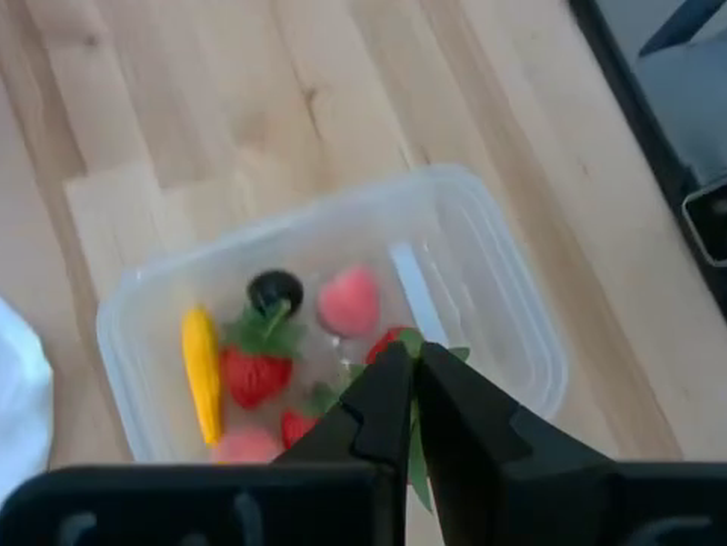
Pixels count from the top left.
please estimate depth for the spot at (135, 425)
I need it in inches. Answer: ~9.1 inches
is the spot at (134, 382) behind the spot at (441, 305) depth-wise
True or false? Answer: false
Distance between the spot at (608, 109) and the spot at (268, 258) please
I need it in inches. Answer: ~10.1 inches
